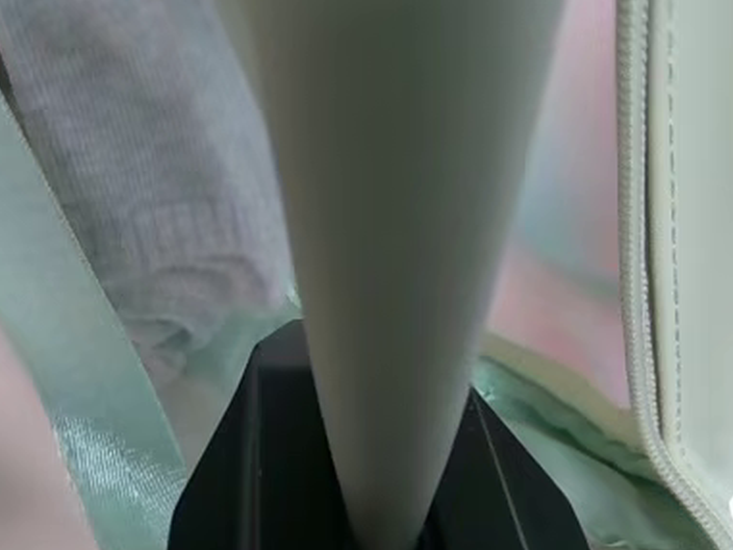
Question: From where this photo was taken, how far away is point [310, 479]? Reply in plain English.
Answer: Point [310, 479] sits about 6.3 cm away.

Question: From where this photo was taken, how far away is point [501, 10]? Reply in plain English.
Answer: Point [501, 10] sits about 9.0 cm away.

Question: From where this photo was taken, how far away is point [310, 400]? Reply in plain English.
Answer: Point [310, 400] sits about 7.0 cm away.

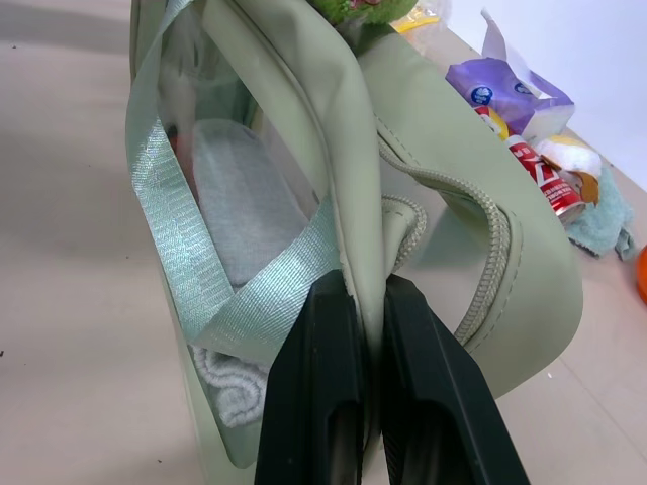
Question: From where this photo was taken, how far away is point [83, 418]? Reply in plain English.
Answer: Point [83, 418] sits about 17.8 cm away.

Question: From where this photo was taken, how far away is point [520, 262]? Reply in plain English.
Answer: Point [520, 262] sits about 8.8 cm away.

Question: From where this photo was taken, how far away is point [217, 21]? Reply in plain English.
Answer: Point [217, 21] sits about 14.1 cm away.

